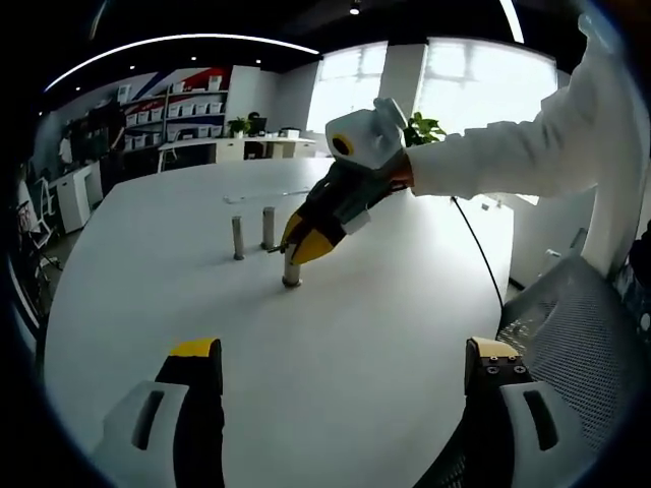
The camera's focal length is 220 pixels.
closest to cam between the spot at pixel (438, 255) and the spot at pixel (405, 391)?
The spot at pixel (405, 391).
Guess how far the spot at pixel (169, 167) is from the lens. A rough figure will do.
306 centimetres.
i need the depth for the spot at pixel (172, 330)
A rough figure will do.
16 centimetres.
